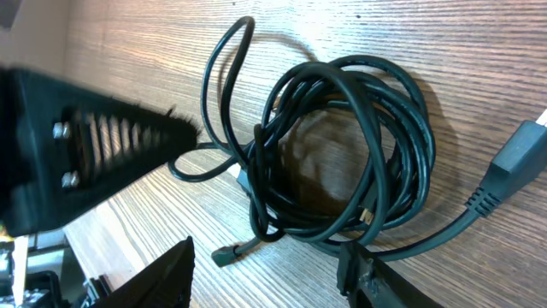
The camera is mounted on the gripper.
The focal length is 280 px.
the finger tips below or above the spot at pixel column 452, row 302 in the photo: above
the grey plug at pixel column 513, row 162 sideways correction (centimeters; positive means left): -9
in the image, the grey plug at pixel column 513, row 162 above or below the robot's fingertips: above
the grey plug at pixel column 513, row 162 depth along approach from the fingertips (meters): 0.02
